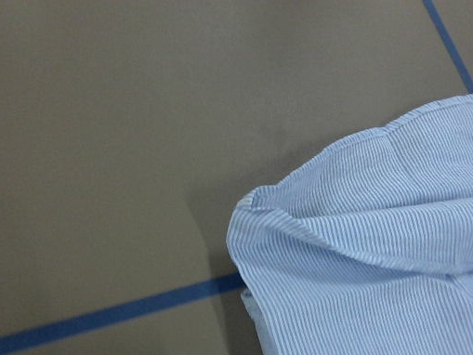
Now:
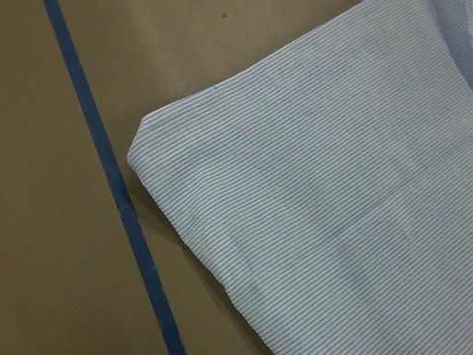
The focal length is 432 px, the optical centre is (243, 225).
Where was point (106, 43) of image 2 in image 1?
out of view
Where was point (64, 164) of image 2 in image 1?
out of view
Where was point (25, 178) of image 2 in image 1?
out of view
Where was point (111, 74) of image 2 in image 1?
out of view
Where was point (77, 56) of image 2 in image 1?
out of view
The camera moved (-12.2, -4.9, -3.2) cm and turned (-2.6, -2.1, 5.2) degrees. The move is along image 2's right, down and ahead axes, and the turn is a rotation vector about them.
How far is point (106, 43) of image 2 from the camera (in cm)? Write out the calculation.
Same point in image 1: out of view, so can't triangulate
Depth by eye ≈ 30.9 cm
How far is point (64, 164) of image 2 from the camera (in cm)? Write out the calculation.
Same point in image 1: out of view, so can't triangulate
Depth by eye ≈ 27.9 cm
